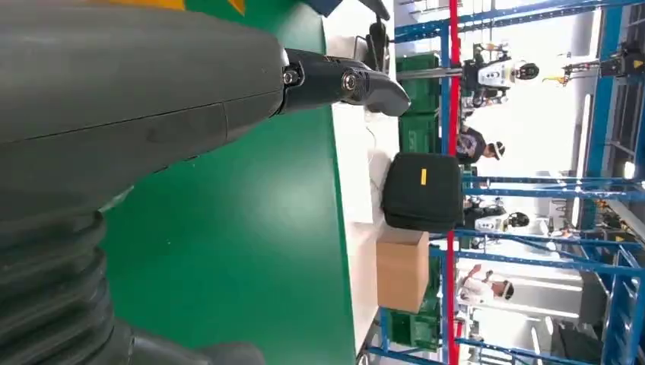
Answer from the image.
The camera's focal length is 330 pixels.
[request] Give me the range from the camera to the spot at column 119, row 212. (Unit: metres)
[reply] 0.254
[request] Guess how far the spot at column 177, row 334 is from the lens. (Unit: metres)
[reply] 0.305
[request] Is distance camera to the spot at column 114, row 268 smaller than 0.36 meters?
[reply] yes
[request] Find the real distance, not the image one, between the spot at column 177, row 334 and the spot at column 114, row 268. (Unit: metres)
[reply] 0.097
